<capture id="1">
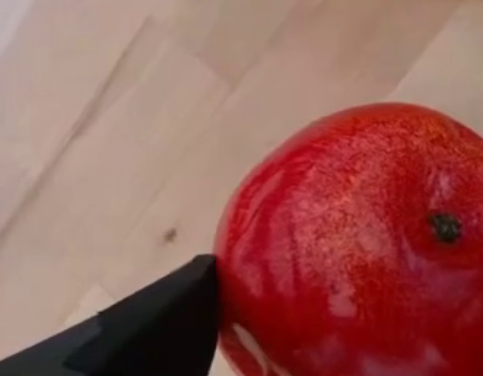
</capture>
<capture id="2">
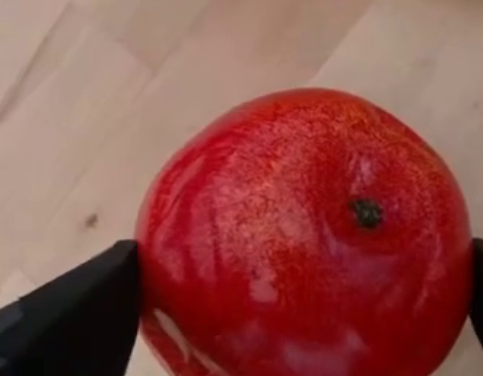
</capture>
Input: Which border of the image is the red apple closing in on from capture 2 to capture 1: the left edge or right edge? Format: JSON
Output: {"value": "right edge"}
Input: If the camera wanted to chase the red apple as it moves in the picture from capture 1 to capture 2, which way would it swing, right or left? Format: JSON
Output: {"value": "left"}
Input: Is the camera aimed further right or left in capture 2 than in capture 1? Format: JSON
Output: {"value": "right"}
